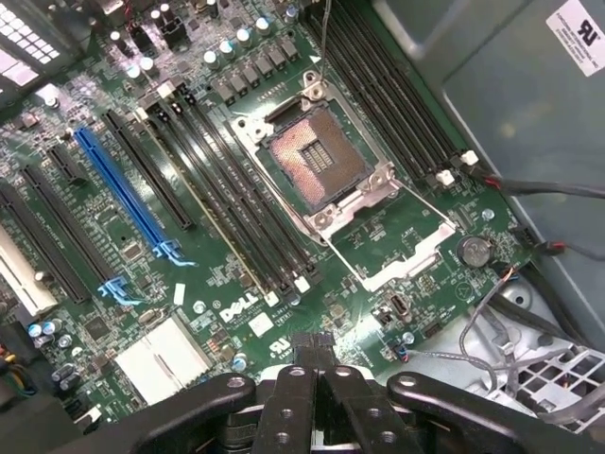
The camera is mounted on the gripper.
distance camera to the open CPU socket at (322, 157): 25.0 centimetres
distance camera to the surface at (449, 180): 23.7 centimetres
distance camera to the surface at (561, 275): 25.7 centimetres
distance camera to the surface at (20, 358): 21.7 centimetres
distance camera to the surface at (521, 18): 16.7 centimetres
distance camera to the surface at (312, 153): 24.9 centimetres
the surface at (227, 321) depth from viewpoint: 24.5 centimetres
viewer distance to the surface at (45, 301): 22.9 centimetres
